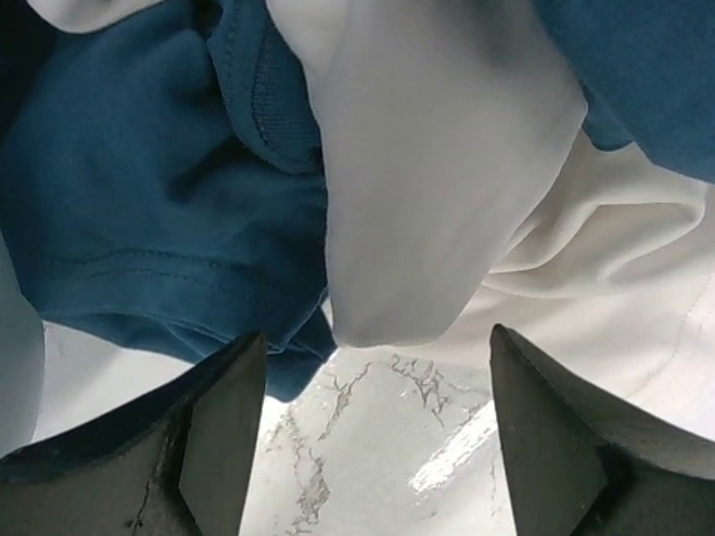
**Does the gap between the lens and the point at (x=443, y=194) exceed 190 millimeters?
1. Yes 2. No**
2

**Please report the distance between the lens and the white cloth at (x=419, y=136).
1. 107 millimeters 2. 63 millimeters 3. 182 millimeters**
1

**How far is the teal-blue t-shirt at (x=152, y=210) from me, looking through this camera?
1. 131 millimeters 2. 196 millimeters**
1

